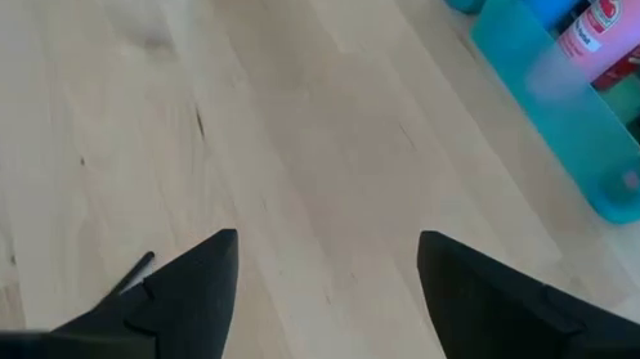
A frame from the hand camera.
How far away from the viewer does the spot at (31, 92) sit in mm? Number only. 297
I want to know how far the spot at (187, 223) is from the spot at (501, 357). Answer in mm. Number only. 241
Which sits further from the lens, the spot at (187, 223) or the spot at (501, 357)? spot at (187, 223)
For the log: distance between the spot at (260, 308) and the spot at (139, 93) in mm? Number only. 190
